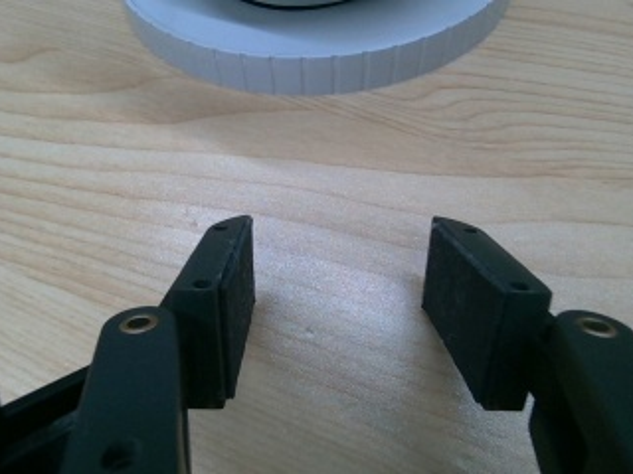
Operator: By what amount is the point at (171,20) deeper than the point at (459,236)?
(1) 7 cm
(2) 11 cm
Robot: (1)
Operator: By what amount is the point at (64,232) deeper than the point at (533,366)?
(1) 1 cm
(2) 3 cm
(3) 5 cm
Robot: (3)
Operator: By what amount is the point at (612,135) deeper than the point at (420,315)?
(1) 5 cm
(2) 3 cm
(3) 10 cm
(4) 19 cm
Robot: (2)
